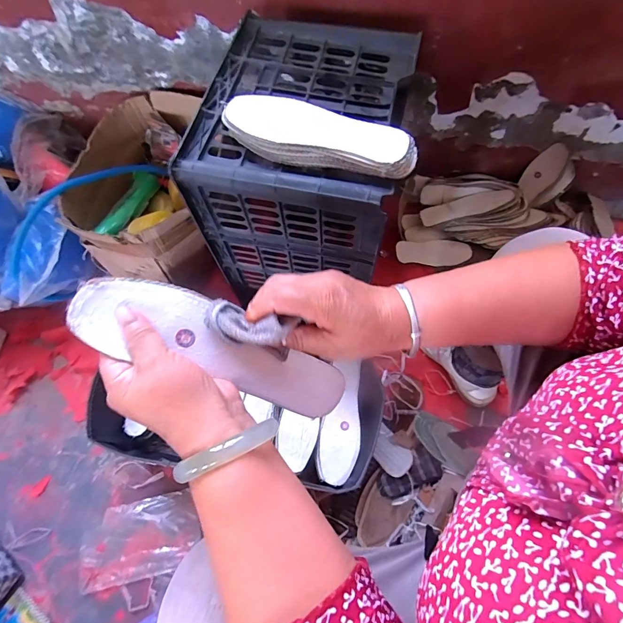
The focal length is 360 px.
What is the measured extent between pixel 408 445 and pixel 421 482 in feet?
0.240

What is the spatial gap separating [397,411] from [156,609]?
0.560 metres

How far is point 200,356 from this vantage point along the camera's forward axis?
0.955ft

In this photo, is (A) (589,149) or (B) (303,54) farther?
(A) (589,149)

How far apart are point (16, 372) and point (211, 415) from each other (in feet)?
2.813

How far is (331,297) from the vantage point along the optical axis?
26.4 centimetres

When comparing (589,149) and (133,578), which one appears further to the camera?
(589,149)

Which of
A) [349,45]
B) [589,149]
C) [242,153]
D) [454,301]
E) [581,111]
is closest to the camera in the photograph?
[454,301]

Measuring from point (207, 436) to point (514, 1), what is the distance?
79.1cm

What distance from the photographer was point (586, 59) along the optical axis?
0.629 metres

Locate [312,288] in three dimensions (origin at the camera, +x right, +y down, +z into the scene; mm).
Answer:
(2, -18, 270)

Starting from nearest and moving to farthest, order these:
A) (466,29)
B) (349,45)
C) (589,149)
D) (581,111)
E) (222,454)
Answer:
1. (222,454)
2. (349,45)
3. (466,29)
4. (581,111)
5. (589,149)

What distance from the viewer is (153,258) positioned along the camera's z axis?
704 millimetres

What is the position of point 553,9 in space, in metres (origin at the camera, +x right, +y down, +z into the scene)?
(0.403, -0.502, 0.573)

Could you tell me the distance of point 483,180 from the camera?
883 mm

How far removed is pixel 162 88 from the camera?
2.657 ft

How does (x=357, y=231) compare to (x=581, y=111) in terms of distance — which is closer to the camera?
(x=357, y=231)

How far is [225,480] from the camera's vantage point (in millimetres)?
233

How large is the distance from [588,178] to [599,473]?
3.223 feet

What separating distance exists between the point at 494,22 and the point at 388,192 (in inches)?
18.69

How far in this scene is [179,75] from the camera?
78.1 cm

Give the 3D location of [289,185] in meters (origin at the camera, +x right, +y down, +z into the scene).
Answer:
(-0.025, -0.150, 0.425)

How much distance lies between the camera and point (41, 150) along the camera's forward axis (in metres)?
0.825
